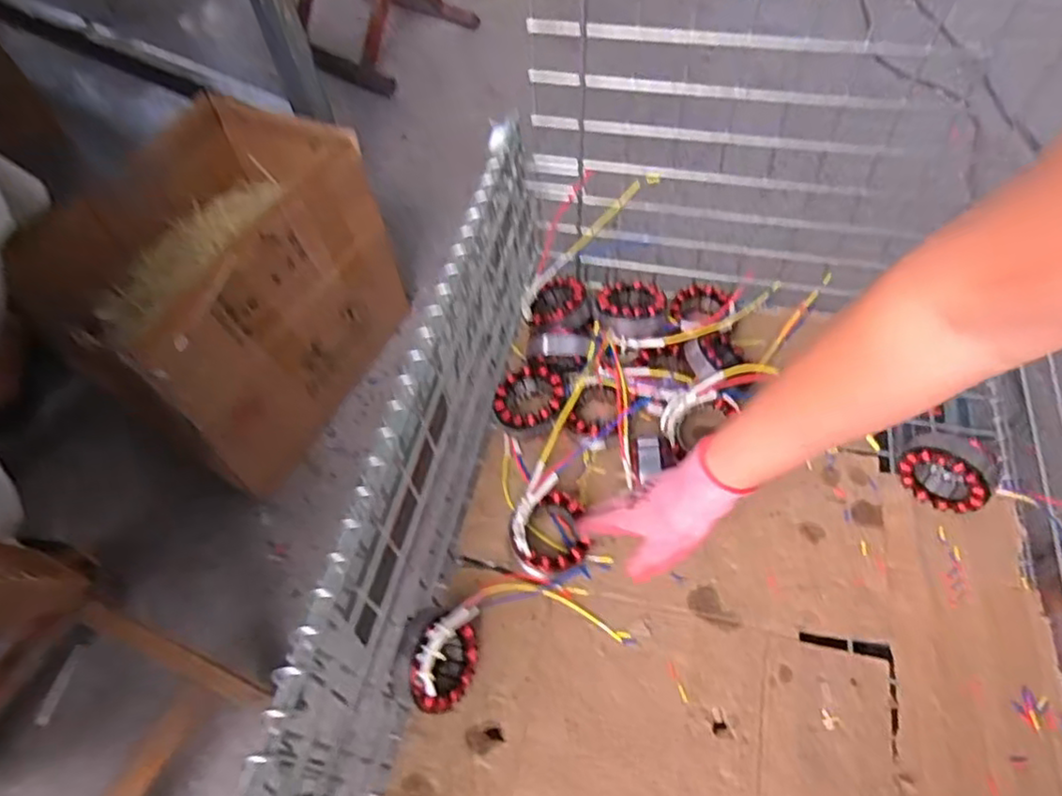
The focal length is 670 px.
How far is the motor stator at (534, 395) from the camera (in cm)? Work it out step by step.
Endpoints: (555, 369), (504, 428)
Real size: about 8.9 cm
Size in pixels = sqrt((555 - 504)^2 + (428 - 369)^2) = 78 px
Depth = focal length * real size / size in pixels = 670 * 8.9 / 78 = 76.4 cm
